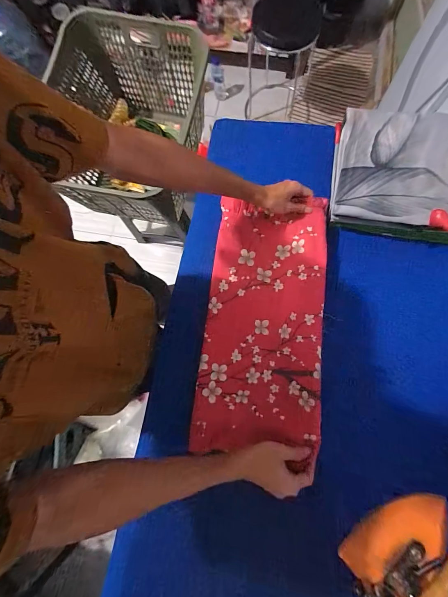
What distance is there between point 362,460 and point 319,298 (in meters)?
0.342

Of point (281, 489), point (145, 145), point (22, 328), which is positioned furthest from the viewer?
point (281, 489)

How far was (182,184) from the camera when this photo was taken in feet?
1.432

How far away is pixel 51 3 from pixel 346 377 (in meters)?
2.208

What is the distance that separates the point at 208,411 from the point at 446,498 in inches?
17.34

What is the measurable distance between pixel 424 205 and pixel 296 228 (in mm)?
246

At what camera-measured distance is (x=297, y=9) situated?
93.7cm

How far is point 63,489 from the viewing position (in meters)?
0.371

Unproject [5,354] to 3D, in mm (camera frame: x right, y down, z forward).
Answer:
(-166, 40, 241)

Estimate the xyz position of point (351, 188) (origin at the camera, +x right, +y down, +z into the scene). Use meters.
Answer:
(0.258, -0.223, 0.509)

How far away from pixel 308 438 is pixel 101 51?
48.43 inches

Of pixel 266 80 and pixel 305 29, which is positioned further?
pixel 266 80

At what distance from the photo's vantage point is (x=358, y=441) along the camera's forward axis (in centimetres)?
59.6

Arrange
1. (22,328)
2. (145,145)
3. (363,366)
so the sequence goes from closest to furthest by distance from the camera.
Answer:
(22,328), (145,145), (363,366)

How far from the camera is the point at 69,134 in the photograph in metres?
0.279

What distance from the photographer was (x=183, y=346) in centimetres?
62.8

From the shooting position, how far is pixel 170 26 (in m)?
0.744

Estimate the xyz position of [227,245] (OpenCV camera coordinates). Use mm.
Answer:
(15, -122, 597)

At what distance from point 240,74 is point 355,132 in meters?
1.351

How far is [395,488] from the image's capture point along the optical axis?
527 millimetres

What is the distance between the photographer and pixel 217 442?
0.533m

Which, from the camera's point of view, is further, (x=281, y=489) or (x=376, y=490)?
(x=376, y=490)

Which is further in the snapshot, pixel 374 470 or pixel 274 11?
pixel 274 11
